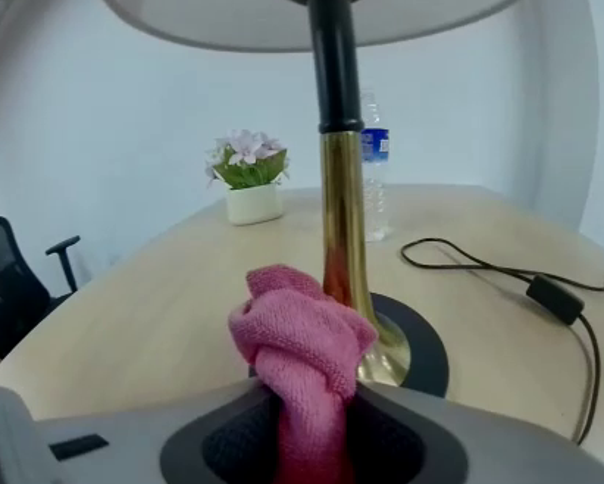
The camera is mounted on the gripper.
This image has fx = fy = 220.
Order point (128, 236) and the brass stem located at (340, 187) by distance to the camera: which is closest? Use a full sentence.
In the depth comparison of point (128, 236) and the brass stem located at (340, 187), the closer one is the brass stem located at (340, 187).
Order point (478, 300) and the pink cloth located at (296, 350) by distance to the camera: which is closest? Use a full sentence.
In the depth comparison of point (478, 300) and the pink cloth located at (296, 350), the closer one is the pink cloth located at (296, 350).
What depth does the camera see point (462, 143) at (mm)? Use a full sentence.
The distance between the lens and point (462, 143) is 677 millimetres.
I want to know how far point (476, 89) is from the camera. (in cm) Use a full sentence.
From where the picture was taken, point (476, 89) is about 58.7 centimetres away.
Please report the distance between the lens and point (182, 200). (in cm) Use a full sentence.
Along the camera's viewing axis, point (182, 200) is 95.1 centimetres out.
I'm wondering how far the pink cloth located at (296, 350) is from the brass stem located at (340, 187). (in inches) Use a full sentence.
The Euclidean distance from the brass stem located at (340, 187) to the pink cloth located at (296, 350) measures 2.6 inches.
